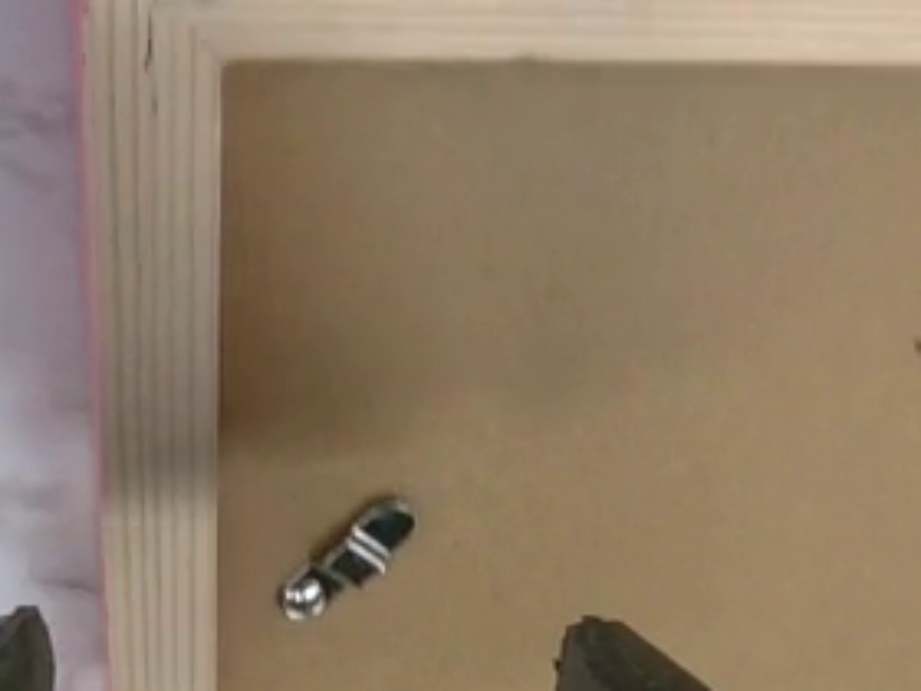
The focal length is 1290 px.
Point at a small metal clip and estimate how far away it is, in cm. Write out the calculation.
Location: (370, 541)
Opposite edges: (288, 618), (410, 507)
Size in pixels = sqrt((410 - 288)**2 + (618 - 507)**2) = 165 px
Actual size ~ 2.5 cm
Distance from the camera = focal length * actual size / size in pixels = 1290 * 2.5 / 165 = 19.5 cm
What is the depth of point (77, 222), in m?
0.155
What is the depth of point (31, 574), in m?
0.183
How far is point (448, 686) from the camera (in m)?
0.206
